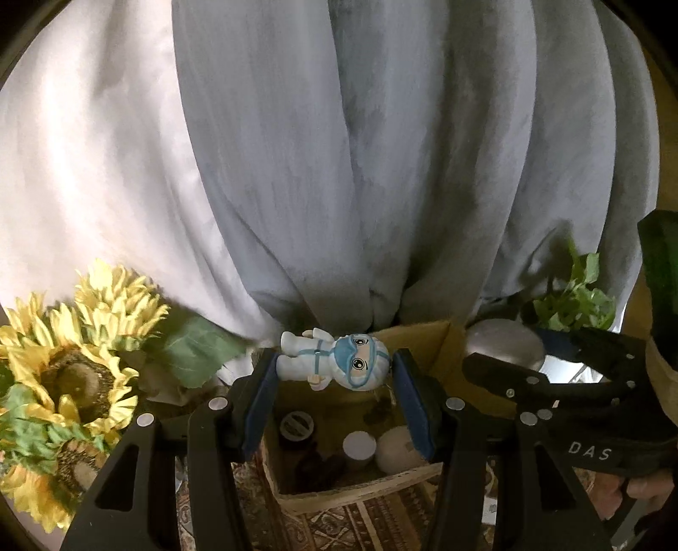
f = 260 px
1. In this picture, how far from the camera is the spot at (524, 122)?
Approximately 14.9 cm
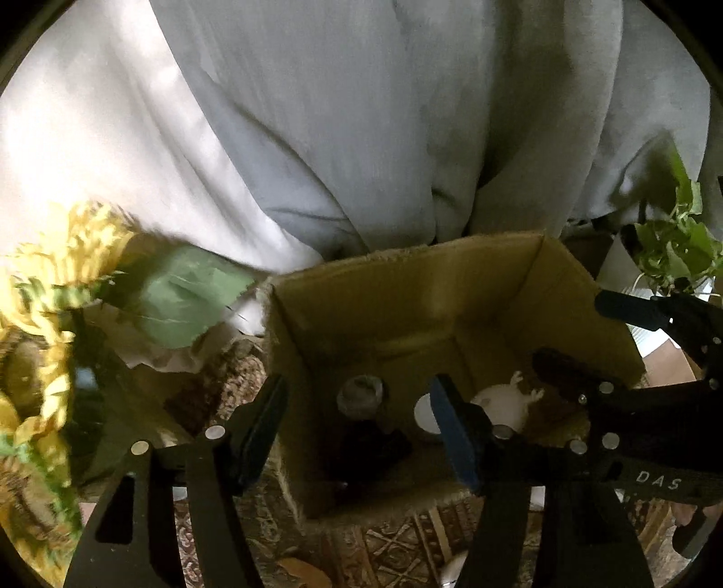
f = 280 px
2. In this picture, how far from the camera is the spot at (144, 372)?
Approximately 29.7 cm
